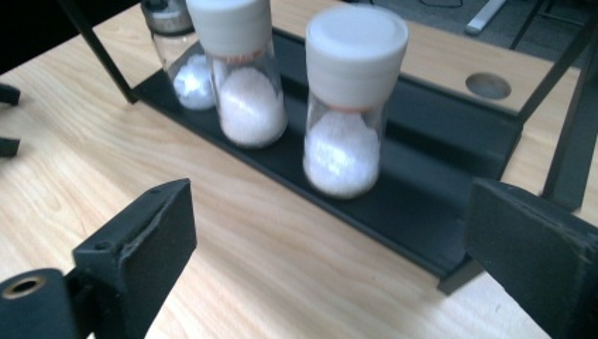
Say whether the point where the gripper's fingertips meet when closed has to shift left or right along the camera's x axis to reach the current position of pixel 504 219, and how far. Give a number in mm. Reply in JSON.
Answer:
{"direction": "right", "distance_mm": 44}

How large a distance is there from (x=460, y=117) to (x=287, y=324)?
25.8 cm

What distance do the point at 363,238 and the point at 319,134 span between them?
98 millimetres

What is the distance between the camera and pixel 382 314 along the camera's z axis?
0.222m

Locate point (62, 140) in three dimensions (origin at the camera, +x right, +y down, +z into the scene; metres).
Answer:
(-0.261, -0.032, 0.336)

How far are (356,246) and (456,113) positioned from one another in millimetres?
181

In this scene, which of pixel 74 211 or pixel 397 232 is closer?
pixel 397 232

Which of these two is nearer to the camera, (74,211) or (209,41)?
(209,41)

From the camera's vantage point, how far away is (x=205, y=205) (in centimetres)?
28.1

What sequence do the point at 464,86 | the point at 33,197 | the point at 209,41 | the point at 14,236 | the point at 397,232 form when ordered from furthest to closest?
1. the point at 464,86
2. the point at 33,197
3. the point at 14,236
4. the point at 397,232
5. the point at 209,41

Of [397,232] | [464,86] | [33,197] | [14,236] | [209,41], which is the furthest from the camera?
[464,86]

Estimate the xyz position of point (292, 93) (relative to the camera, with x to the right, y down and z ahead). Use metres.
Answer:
(-0.007, -0.086, 0.347)

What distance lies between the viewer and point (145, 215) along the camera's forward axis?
7.0 centimetres

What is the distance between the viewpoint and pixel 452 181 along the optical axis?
0.270 m

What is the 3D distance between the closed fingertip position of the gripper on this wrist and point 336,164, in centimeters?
12.1

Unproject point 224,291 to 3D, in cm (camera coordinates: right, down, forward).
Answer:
(-5.7, 9.4, 23.7)

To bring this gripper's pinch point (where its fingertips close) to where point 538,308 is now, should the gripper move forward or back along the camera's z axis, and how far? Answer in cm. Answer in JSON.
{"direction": "back", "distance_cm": 4.3}

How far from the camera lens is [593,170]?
277mm

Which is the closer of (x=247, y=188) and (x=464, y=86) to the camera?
(x=247, y=188)

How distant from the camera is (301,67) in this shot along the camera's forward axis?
0.375 metres

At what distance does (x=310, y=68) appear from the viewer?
180mm

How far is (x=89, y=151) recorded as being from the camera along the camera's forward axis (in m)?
0.325

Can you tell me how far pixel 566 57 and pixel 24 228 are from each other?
48.8 centimetres

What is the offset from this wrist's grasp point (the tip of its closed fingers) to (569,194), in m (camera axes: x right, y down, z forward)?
(0.093, 0.003, 0.003)

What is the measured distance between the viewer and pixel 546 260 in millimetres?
66

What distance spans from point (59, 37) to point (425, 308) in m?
1.523

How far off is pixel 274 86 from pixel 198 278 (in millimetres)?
168
